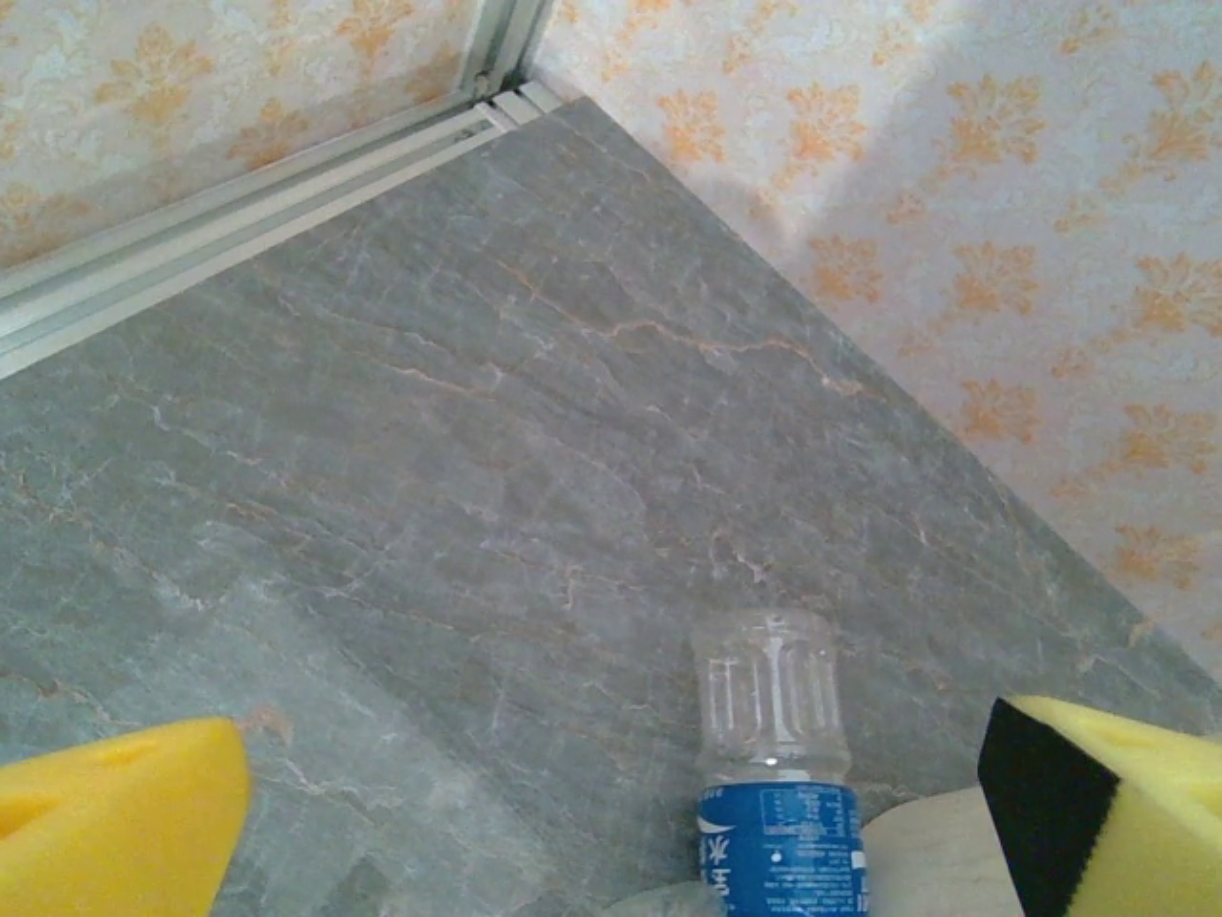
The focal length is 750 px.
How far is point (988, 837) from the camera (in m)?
0.273
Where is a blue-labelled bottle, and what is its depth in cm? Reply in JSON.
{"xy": [783, 851], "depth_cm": 27.4}
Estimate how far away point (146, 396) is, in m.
0.314
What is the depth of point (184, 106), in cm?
37.4
